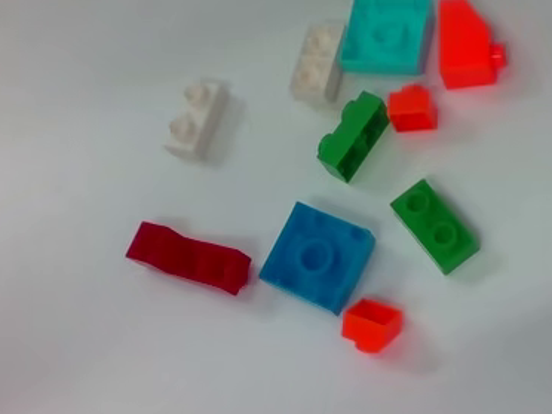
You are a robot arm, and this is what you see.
how far is it the point at (500, 146) to the point at (57, 27)
(A) 216 millimetres
(B) 106 millimetres
(A)
Estimate depth: the point at (453, 6).
(A) 773 millimetres
(B) 507 millimetres
(C) 333 millimetres
(C)
Tell me the distance between the camera and the point at (500, 146).
(A) 320 millimetres
(B) 123 millimetres
(C) 198 millimetres
(A)
is the point at (101, 367) more distant from the lens than the point at (57, 27)
(A) Yes
(B) No
(B)
what is distance between the point at (101, 367) and the point at (255, 296)
(A) 39 millimetres
(B) 24 millimetres
(C) 64 millimetres
(C)
How far from the camera would you say the point at (140, 355) is?
(A) 187 millimetres
(B) 342 millimetres
(C) 102 millimetres
(D) 628 millimetres
(B)
